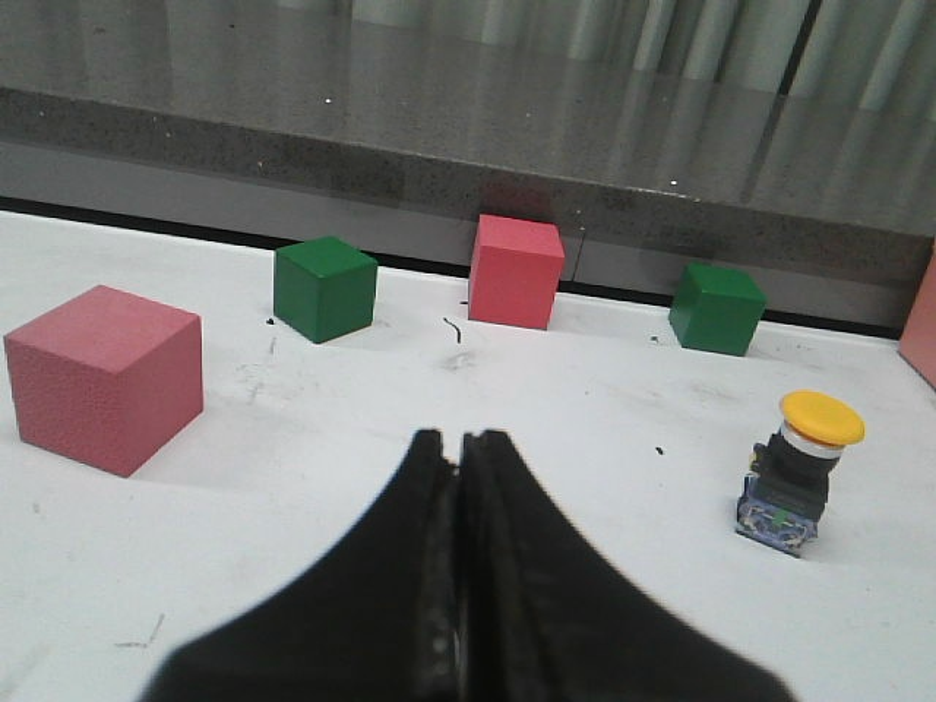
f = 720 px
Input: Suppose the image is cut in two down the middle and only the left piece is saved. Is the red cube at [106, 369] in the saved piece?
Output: yes
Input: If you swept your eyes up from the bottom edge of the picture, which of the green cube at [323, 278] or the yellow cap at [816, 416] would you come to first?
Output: the yellow cap
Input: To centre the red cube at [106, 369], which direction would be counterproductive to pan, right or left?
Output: right
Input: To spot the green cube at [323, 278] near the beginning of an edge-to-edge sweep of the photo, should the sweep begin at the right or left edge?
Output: left
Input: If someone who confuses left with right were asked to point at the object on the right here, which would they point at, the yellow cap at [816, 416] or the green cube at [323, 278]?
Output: the green cube
